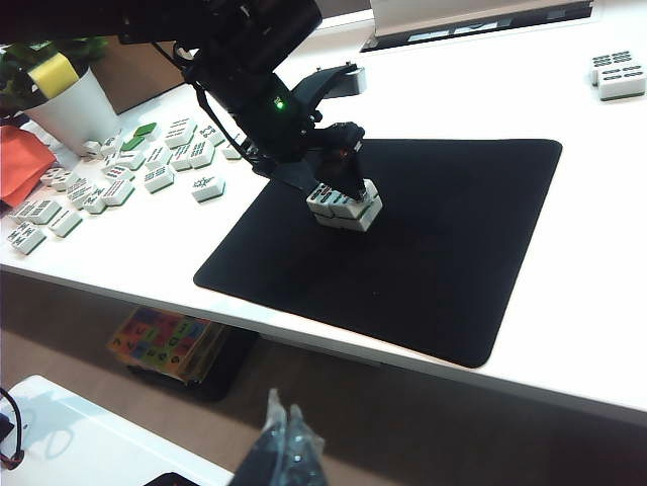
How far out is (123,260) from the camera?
65.9cm

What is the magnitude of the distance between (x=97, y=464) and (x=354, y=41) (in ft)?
2.627

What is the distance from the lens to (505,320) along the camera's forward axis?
386 mm

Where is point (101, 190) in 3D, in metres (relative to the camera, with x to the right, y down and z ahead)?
(-0.396, -0.088, 0.803)

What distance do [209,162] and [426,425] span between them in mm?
819

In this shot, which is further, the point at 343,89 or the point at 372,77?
the point at 372,77

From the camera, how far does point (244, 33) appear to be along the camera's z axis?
36.8cm

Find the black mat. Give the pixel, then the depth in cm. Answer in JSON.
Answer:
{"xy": [436, 243], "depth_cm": 46.8}

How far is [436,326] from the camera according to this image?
403 millimetres

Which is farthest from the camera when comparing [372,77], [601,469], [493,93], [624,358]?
[601,469]

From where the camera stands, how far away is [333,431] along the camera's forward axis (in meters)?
1.207

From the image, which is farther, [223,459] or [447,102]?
[223,459]

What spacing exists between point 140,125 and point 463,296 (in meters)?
0.847

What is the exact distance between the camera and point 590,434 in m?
1.000

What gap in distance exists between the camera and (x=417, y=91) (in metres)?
0.688

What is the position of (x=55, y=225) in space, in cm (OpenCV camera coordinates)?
(-45.7, -2.7, 77.0)

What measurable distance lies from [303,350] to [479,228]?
40.95 inches

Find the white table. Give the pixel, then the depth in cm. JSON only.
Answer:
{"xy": [586, 304], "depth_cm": 37.1}

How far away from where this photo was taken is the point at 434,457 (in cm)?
108.1

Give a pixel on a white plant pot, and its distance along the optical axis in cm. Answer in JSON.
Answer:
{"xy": [71, 111], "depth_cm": 90.9}
